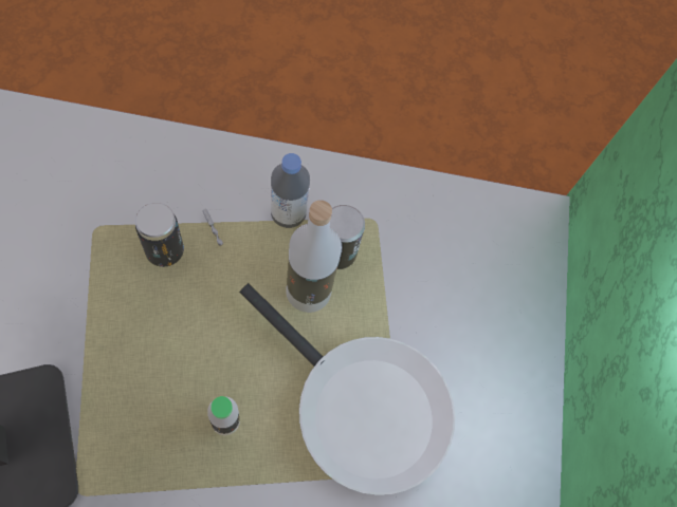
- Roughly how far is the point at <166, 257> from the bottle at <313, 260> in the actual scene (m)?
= 0.288
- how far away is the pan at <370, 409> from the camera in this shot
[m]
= 1.138
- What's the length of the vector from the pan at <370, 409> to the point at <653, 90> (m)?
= 0.643
